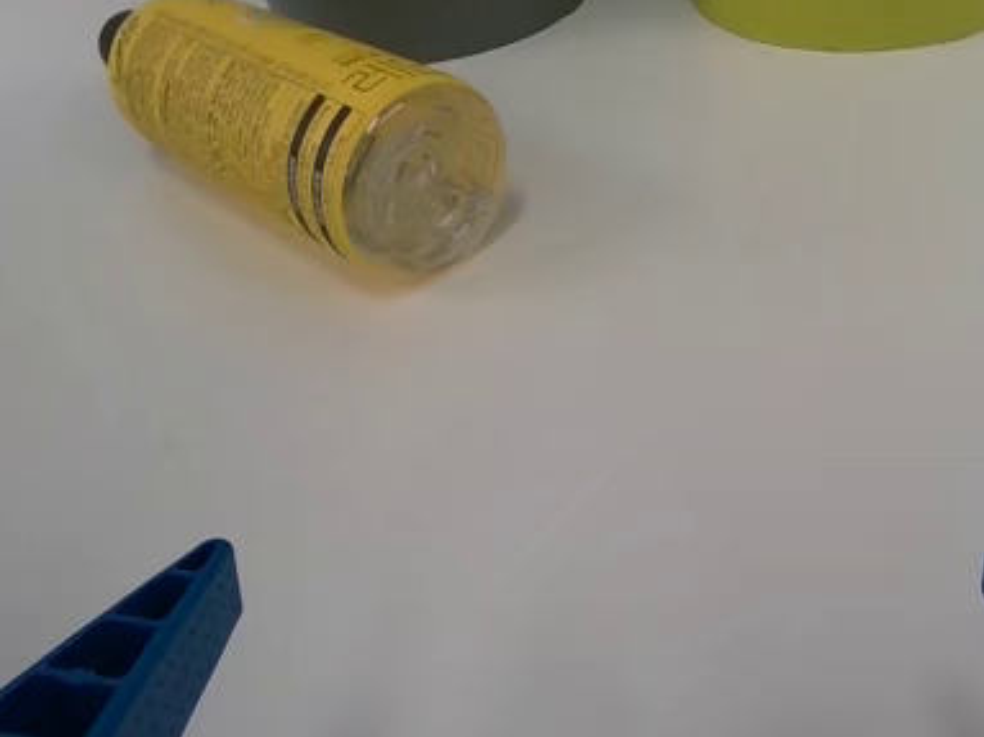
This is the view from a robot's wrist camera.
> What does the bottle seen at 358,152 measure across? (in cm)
5.7 cm
